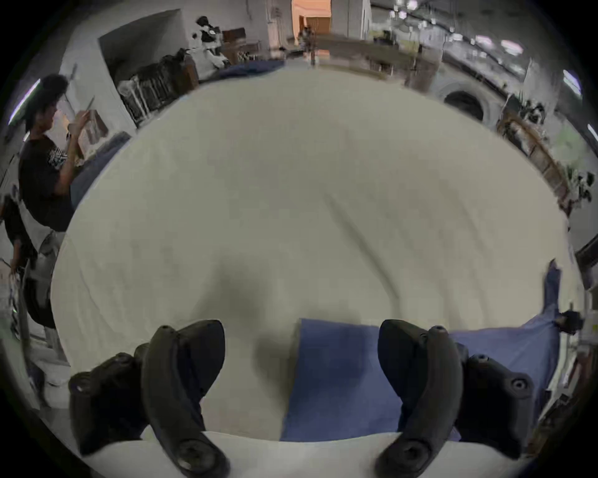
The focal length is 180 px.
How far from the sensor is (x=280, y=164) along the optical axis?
199 mm

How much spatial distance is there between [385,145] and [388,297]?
215mm

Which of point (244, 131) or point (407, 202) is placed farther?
point (244, 131)

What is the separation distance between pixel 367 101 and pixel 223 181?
365 millimetres

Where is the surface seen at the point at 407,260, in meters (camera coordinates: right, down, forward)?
(0.101, 0.019, 0.144)

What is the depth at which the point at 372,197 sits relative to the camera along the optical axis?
0.17 metres

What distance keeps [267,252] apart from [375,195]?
127 mm

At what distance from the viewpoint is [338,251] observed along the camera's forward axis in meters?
0.15

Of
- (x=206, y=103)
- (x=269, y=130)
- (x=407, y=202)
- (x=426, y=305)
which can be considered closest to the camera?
(x=426, y=305)

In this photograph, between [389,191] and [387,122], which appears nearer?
[389,191]

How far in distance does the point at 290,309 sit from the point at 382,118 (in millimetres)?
355

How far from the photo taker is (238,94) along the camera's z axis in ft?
1.08

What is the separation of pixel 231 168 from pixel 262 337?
191mm

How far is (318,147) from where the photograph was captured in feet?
0.70

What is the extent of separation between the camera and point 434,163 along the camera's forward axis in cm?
20.5

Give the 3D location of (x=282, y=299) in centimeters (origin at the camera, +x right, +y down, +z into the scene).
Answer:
(-1.3, 4.8, 13.5)

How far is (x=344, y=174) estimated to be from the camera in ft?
0.62

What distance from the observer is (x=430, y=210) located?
168mm

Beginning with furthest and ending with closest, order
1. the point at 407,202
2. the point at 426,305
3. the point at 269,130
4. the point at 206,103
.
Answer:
1. the point at 206,103
2. the point at 269,130
3. the point at 407,202
4. the point at 426,305

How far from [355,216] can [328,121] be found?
0.19 metres

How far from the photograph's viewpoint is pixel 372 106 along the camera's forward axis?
0.29 meters

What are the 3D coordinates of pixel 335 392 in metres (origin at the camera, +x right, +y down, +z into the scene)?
(0.028, 0.118, 0.102)

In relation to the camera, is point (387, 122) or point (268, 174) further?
point (387, 122)
